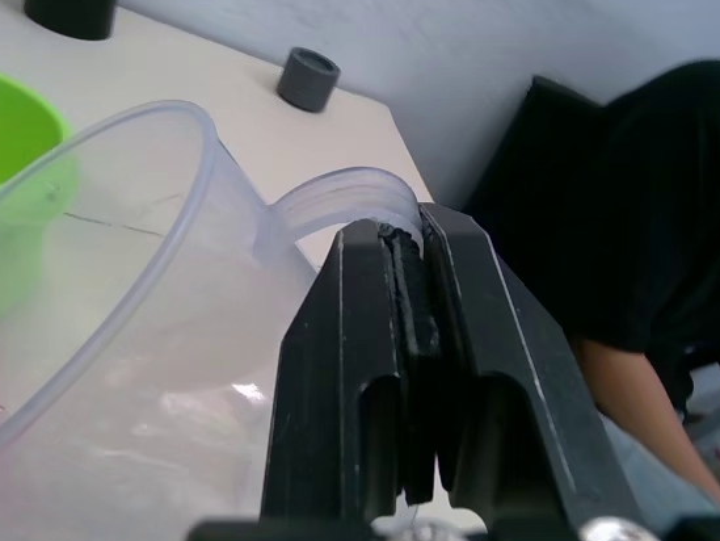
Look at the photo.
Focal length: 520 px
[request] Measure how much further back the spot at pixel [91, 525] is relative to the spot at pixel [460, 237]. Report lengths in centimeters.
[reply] 8.8 cm
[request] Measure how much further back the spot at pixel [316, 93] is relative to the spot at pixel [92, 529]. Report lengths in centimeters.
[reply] 43.3 cm
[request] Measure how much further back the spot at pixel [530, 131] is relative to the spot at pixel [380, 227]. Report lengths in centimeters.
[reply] 71.0 cm
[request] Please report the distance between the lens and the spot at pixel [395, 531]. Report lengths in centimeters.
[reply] 5.7 cm
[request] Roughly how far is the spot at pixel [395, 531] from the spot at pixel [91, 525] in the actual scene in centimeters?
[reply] 14.6 cm
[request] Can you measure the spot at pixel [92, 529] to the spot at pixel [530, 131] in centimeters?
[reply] 77.9 cm
